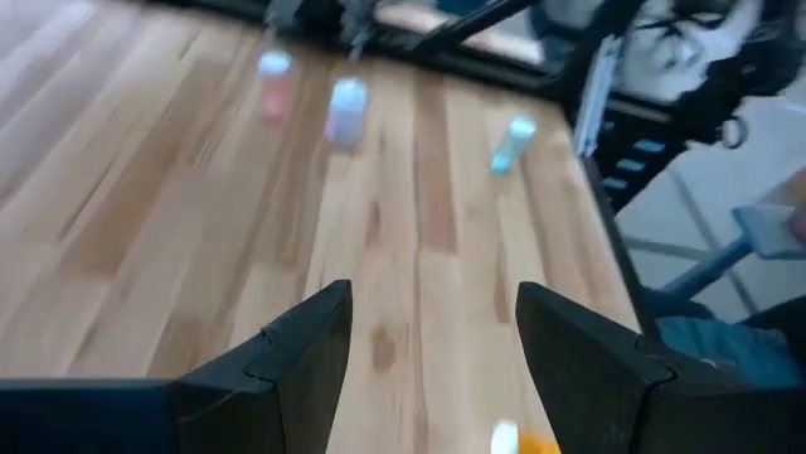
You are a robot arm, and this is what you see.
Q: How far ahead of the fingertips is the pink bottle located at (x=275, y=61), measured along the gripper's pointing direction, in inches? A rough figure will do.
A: The approach depth from the fingertips to the pink bottle located at (x=275, y=61) is about 12 in.
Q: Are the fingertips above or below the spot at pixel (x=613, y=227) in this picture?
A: The fingertips appear below the spot at pixel (x=613, y=227) in the picture.
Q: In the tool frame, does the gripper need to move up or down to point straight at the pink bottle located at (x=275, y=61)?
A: For pointing at the pink bottle located at (x=275, y=61), the required vertical shift in the end effector's frame is up.
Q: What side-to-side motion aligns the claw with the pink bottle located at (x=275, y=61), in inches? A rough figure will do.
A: Measured sideways from the fingers, the position of the pink bottle located at (x=275, y=61) is 5 in left.
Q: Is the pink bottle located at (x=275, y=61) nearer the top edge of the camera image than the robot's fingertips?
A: Yes.
